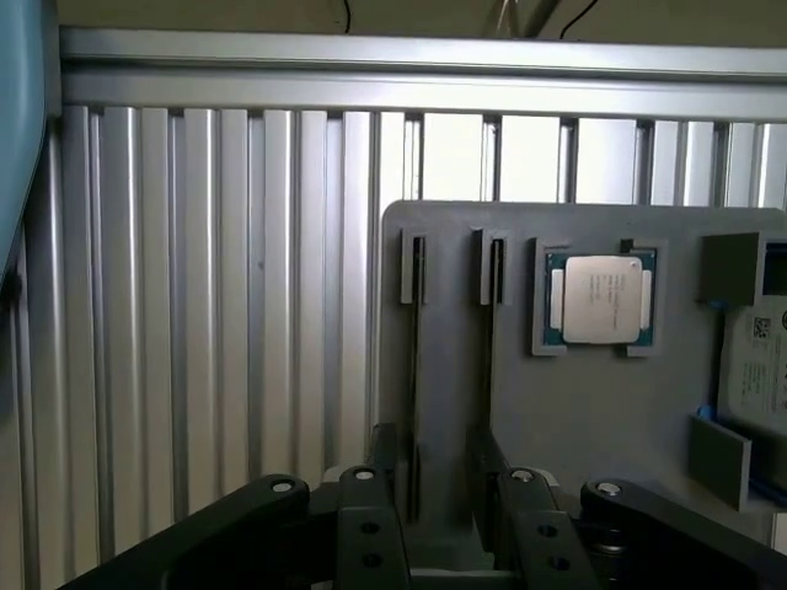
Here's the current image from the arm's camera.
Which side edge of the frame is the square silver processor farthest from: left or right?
Left.
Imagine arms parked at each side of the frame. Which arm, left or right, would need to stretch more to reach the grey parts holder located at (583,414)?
Left.
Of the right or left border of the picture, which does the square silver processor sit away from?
Left.
